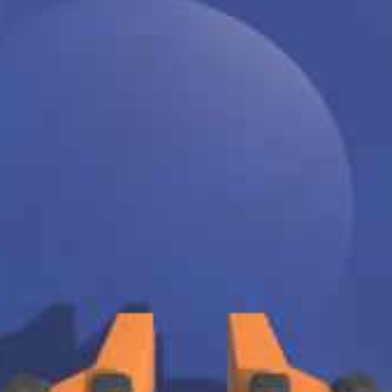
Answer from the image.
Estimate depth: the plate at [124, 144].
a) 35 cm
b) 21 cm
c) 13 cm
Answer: b)
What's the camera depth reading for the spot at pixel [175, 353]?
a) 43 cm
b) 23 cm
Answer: b)
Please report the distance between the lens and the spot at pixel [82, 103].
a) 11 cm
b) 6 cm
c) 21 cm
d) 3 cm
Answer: c)
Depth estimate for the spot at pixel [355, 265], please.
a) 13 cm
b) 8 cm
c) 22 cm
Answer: c)
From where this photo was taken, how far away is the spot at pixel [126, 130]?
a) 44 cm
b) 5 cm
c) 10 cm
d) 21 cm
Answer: d)
